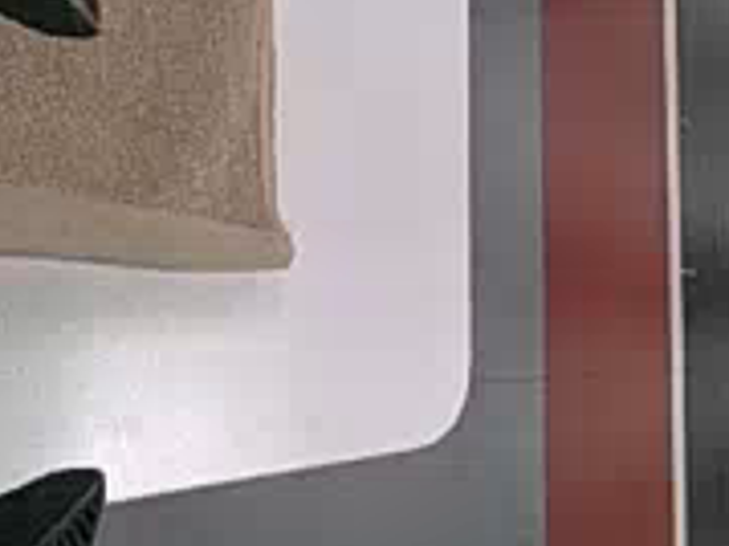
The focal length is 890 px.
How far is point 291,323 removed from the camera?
0.348m

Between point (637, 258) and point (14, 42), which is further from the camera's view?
point (637, 258)

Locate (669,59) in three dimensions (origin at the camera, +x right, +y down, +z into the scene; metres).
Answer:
(1.030, -0.722, 2.879)

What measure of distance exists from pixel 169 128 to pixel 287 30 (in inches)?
3.30

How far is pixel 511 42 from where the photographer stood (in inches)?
80.73

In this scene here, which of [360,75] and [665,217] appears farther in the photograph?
[665,217]

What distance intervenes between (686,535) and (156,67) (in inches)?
113.95

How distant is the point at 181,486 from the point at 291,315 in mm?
77

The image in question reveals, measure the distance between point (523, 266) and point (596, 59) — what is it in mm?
745

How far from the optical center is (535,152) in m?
2.125

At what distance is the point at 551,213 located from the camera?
217.7cm

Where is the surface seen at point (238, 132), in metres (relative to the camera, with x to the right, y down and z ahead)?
(-0.044, -0.050, 0.319)

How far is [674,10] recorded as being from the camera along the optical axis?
2.925 meters

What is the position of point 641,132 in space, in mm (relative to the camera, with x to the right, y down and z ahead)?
(860, -436, 2665)

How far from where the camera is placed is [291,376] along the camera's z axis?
347mm

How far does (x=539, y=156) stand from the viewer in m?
2.137

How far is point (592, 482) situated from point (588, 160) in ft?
2.821

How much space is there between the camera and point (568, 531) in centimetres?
217.0

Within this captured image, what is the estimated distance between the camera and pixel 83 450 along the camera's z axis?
0.281 metres

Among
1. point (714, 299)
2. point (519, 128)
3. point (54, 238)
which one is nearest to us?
point (54, 238)

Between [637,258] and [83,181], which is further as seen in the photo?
[637,258]

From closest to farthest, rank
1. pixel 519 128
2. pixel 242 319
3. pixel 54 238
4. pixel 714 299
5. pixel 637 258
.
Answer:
pixel 54 238 < pixel 242 319 < pixel 519 128 < pixel 637 258 < pixel 714 299

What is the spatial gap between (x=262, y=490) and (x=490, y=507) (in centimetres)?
68.1
